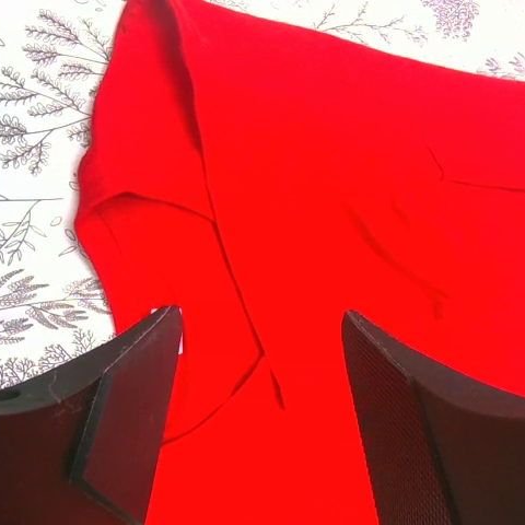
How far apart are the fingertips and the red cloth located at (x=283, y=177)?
~0.13 m.
